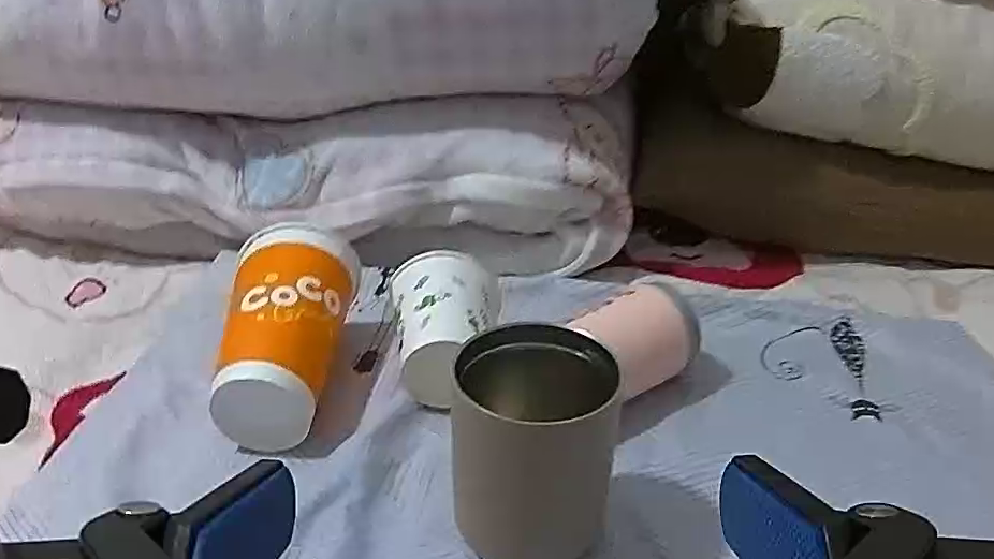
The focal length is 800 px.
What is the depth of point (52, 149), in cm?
58.6
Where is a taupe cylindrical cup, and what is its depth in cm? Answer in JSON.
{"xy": [524, 371], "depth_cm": 37.1}
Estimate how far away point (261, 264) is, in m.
0.483
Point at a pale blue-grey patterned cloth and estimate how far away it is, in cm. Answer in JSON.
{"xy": [870, 406], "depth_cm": 48.3}
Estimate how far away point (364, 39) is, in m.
0.538
